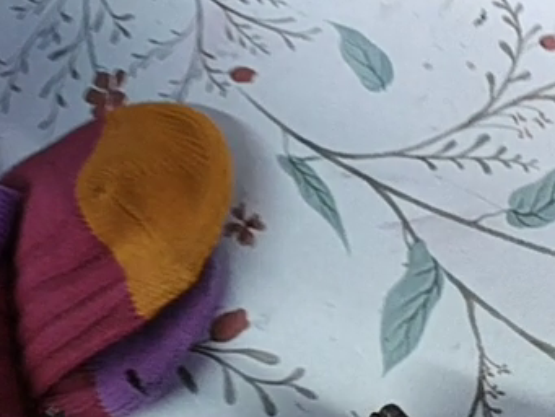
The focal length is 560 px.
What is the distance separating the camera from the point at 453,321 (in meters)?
0.12

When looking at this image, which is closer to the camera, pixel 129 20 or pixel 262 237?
pixel 262 237

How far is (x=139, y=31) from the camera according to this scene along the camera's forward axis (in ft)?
0.57

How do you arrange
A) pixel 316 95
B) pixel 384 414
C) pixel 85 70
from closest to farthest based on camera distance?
1. pixel 384 414
2. pixel 316 95
3. pixel 85 70

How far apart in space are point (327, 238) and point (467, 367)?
0.04m

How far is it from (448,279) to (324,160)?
4.3 cm

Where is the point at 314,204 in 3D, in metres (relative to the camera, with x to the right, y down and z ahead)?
(0.009, -0.001, 0.136)

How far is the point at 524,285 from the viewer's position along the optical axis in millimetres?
115

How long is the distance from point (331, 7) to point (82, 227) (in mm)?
92

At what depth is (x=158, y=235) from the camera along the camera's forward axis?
0.13m

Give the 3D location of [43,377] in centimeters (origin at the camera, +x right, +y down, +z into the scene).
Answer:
(-5.6, 4.3, 12.4)

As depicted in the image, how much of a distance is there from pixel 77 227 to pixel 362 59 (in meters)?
0.09

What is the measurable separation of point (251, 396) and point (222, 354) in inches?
0.51

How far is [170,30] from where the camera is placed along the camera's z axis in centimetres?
16.9

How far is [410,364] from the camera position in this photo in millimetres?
118

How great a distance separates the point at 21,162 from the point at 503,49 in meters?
0.14

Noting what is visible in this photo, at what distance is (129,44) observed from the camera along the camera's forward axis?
0.17 metres

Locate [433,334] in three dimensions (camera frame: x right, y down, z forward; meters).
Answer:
(0.035, 0.028, 0.118)

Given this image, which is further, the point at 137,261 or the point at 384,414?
the point at 137,261

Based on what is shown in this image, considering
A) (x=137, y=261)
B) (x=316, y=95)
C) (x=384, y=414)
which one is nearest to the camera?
(x=384, y=414)

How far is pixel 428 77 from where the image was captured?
5.37 inches

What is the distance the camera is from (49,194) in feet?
0.46

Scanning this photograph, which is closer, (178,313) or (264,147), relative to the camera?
(178,313)
